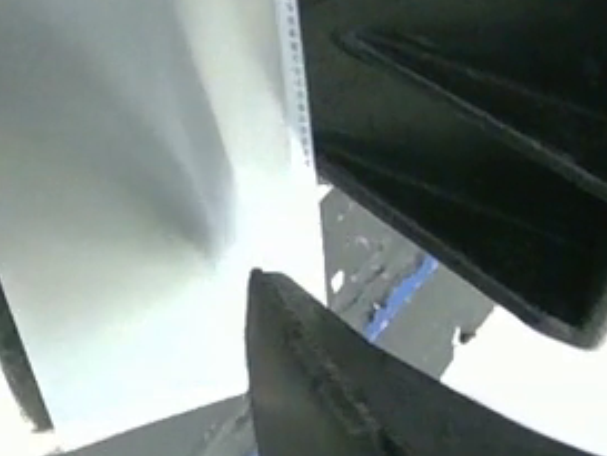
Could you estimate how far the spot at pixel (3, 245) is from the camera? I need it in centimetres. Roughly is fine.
14 cm
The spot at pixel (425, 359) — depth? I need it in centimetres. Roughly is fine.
29 cm
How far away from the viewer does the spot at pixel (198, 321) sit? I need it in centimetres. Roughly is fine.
16 cm
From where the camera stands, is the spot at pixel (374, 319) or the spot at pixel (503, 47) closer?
The spot at pixel (503, 47)
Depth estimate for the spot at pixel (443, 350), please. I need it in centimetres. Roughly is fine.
30 cm
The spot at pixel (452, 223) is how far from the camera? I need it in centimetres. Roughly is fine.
15 cm
